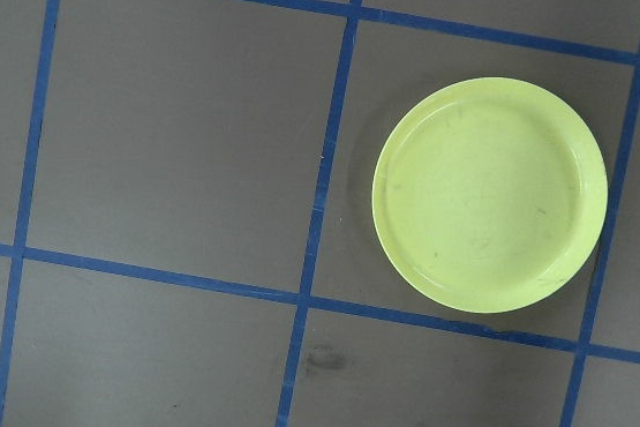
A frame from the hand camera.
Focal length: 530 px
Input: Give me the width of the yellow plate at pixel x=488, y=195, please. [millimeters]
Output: In reality, the yellow plate at pixel x=488, y=195 is 184 mm wide.
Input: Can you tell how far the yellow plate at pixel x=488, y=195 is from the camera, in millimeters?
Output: The distance between the lens and the yellow plate at pixel x=488, y=195 is 431 mm.
